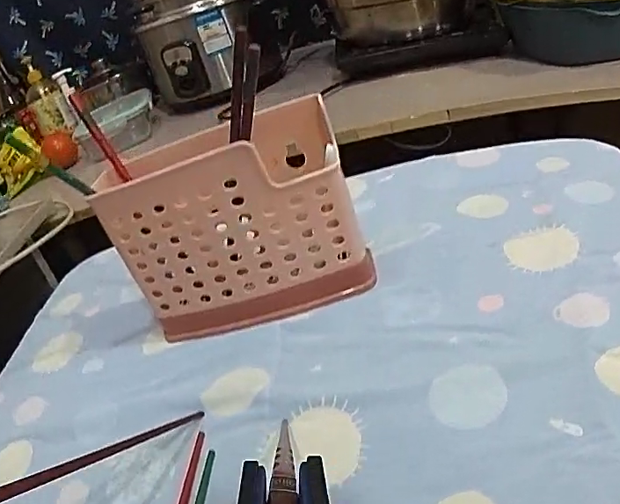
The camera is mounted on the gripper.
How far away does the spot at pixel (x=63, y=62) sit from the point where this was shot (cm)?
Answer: 122.7
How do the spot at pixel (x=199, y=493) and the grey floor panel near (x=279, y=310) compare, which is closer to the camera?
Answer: not visible
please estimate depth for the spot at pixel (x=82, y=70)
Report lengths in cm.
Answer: 124.4
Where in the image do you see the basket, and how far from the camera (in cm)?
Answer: (x=228, y=232), 39.4 cm
